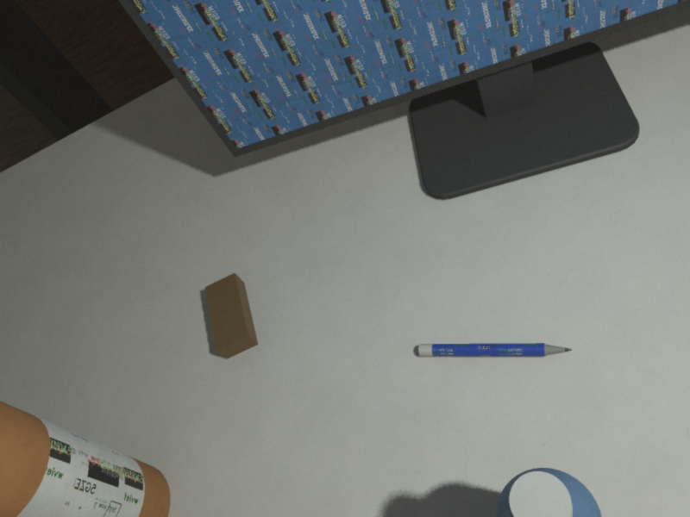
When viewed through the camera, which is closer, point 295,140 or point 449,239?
point 449,239

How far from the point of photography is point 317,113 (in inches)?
24.63

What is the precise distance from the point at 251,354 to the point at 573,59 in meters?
0.478

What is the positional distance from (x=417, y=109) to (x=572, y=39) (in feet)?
0.625

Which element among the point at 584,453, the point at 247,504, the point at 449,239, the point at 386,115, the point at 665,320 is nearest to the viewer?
the point at 584,453

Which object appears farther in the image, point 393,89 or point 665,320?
point 393,89

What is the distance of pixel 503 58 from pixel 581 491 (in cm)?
41.3

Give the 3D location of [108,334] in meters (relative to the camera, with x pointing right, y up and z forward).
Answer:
(-0.278, -0.089, 0.699)

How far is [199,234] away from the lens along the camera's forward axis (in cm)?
73.6

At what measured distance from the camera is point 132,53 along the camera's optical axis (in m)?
2.332

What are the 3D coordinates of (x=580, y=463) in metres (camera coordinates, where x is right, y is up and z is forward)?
(0.179, -0.156, 0.453)

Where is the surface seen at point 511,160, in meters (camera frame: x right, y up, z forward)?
(0.172, 0.101, 0.618)

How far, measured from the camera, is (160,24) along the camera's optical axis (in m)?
0.531

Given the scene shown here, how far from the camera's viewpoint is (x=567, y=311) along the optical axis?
1.709ft

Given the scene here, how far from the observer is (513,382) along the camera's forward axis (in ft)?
1.654

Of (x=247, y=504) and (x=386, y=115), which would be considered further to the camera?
(x=386, y=115)

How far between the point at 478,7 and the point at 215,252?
39.2 cm

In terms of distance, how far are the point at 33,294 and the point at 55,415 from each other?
201 mm

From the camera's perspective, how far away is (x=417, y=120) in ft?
2.285

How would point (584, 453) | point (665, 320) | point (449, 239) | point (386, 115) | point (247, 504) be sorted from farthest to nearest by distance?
point (386, 115)
point (449, 239)
point (247, 504)
point (665, 320)
point (584, 453)

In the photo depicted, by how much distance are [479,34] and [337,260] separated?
10.40 inches

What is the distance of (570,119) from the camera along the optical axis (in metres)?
0.619

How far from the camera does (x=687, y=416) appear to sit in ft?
1.461
